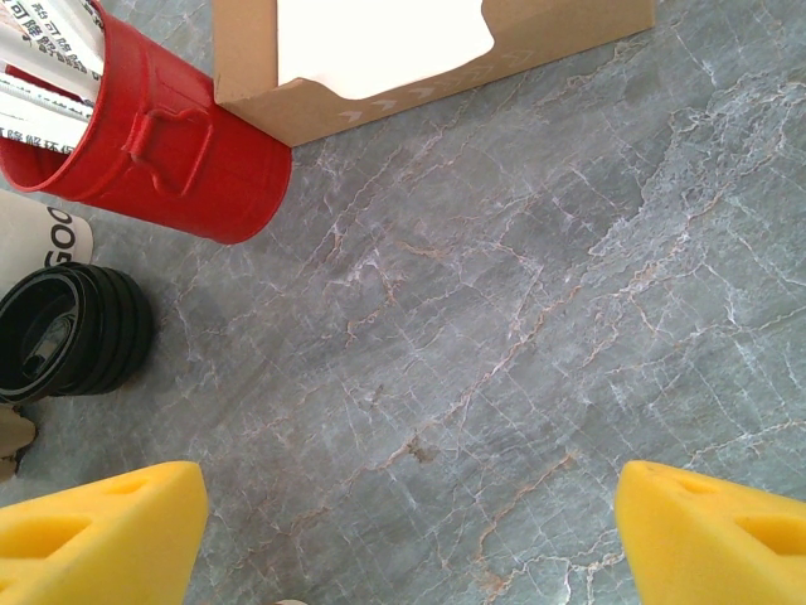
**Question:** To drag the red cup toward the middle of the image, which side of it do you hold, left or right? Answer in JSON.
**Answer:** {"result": "right"}

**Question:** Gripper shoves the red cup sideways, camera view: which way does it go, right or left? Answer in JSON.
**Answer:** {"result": "left"}

